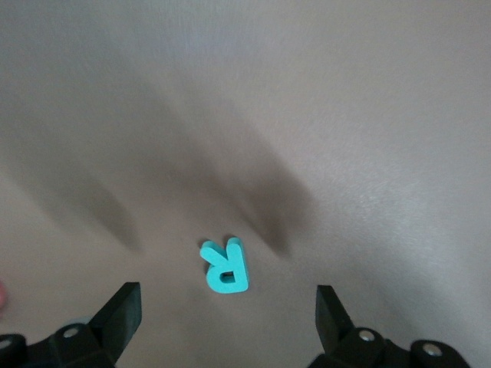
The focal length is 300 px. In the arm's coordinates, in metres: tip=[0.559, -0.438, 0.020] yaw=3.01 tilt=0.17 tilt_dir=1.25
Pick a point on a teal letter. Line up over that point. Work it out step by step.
Teal letter: at (227, 277)
Spot straight below the gripper: (232, 279)
Error right in the picture ≈ -0.003 m
Error up in the picture ≈ -0.002 m
Picture right, in the arm's axes = (cos(yaw), sin(yaw)) = (cos(3.01), sin(3.01)) = (-0.991, 0.131)
Picture up, in the arm's axes = (-sin(yaw), cos(yaw)) = (-0.131, -0.991)
Move = error right * picture right + error up * picture up = -0.003 * (-0.991, 0.131) + (-0.002) * (-0.131, -0.991) = (0.003, 0.002) m
Goal = tip + move = (0.559, -0.438) + (0.003, 0.002) = (0.562, -0.436) m
Length of the move = sqrt(0.003^2 + 0.002^2) = 0.004 m
Lined up to begin with (within 0.02 m)? 0.004 < 0.02, so yes
